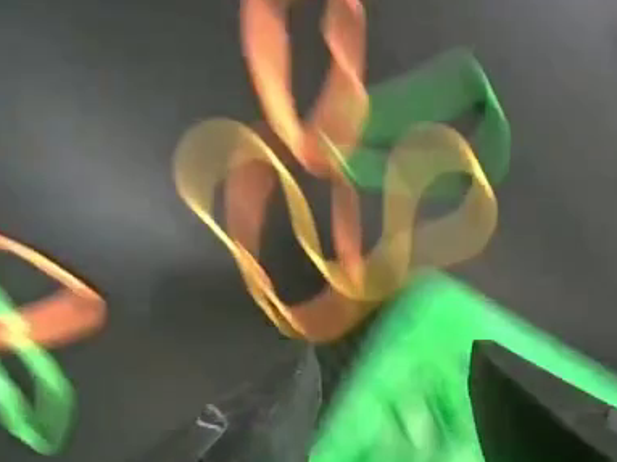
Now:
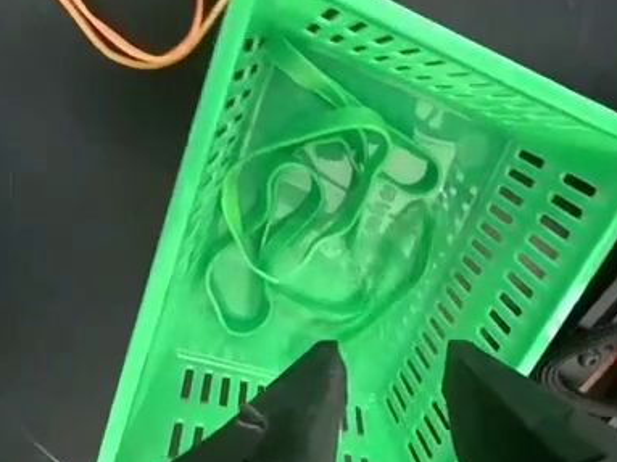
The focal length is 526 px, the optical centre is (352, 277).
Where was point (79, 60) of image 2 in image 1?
[243, 310]
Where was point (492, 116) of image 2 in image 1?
hidden
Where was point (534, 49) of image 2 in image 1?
[587, 344]
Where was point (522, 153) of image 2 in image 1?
hidden
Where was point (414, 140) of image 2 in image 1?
hidden
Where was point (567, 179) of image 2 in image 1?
out of view
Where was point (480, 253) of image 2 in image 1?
out of view
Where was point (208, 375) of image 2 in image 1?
out of view
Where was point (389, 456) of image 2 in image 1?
out of view
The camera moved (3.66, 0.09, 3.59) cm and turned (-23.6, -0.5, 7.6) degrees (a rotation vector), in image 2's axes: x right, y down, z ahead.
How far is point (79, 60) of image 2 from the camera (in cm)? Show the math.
Match in image 1: (243, 310)
Lens distortion: small
With the camera's turn undone = (243, 310) rotated by (23.6, 0.5, -7.6) degrees = (232, 102)
Shift in x = 232 − 79 = 153 px
Pixels from centre = 232 − 352 = -120 px
Depth = (focal length × move right − pixels from centre × move ahead) / shift = (526 × 3.66 − (-120) × 3.59) / 153 = (1925.16 − (-430.8)) / 153 = 2355.96 / 153 = 15.4 cm
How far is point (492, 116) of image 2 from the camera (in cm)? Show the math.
Match in image 1: hidden, so can't triangulate
Estimated depth ≈ 16.8 cm
